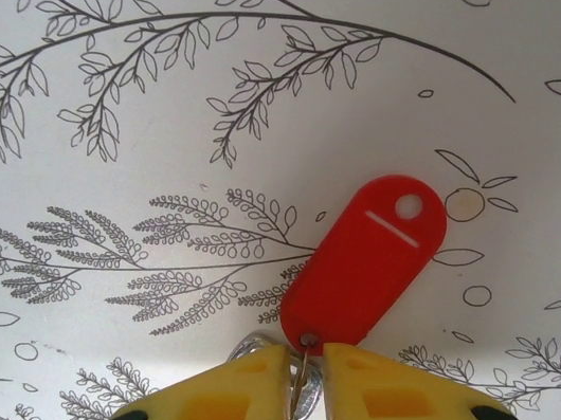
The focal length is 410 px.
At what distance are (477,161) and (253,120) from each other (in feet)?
0.160

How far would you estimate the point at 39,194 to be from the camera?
0.329 ft

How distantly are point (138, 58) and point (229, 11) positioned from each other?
0.072 feet

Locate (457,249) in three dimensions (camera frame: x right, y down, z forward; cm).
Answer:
(4.0, 0.9, 9.2)

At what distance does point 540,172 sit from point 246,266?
2.70 inches

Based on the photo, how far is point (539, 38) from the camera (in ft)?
0.254

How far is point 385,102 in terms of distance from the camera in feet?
0.278

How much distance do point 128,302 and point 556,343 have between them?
0.346 ft

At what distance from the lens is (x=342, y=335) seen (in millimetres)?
98

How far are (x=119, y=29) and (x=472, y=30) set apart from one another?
0.236ft

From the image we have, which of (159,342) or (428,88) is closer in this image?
(428,88)

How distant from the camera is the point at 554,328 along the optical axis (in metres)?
0.095

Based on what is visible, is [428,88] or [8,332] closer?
[428,88]

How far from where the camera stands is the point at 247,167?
0.302ft

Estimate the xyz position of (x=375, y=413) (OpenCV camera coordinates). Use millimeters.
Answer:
(16, 35, 70)

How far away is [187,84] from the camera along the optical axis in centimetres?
8.8

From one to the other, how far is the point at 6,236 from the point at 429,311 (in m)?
0.105

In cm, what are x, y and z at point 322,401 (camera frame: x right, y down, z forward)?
(1.1, 5.0, 10.8)

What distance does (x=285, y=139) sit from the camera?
0.293 feet

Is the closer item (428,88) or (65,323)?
(428,88)

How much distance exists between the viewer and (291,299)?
3.87 inches
